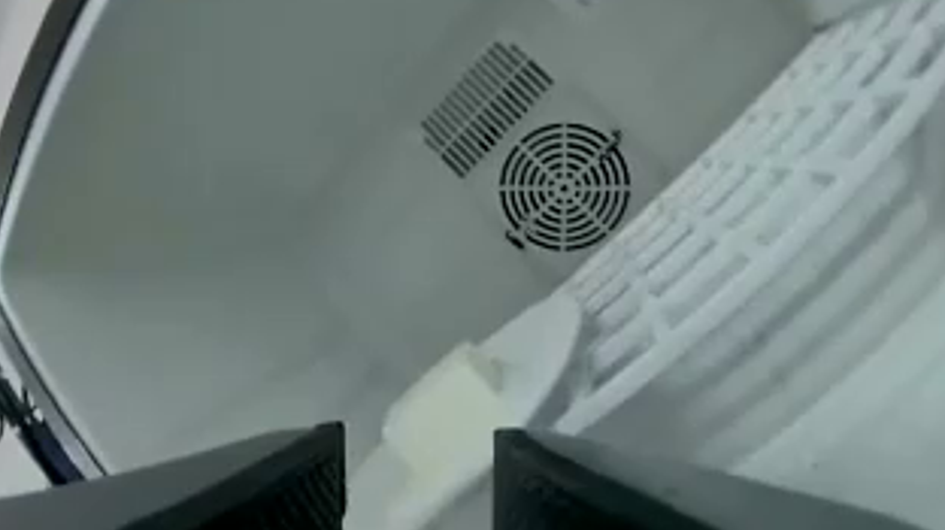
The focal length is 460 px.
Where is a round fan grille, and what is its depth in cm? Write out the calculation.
Position in the image: (558, 180)
Edge pixels: (498, 187), (631, 187)
Span in pixels = 631 - 498 = 133 px
Real span ~ 8.8 cm
Distance = focal length * real span / span in pixels = 460 * 8.8 / 133 = 30.4 cm
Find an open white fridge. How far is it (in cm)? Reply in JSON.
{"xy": [346, 28], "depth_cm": 23.9}
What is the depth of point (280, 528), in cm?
7.3
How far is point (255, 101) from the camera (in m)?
0.231
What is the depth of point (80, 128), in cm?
15.9
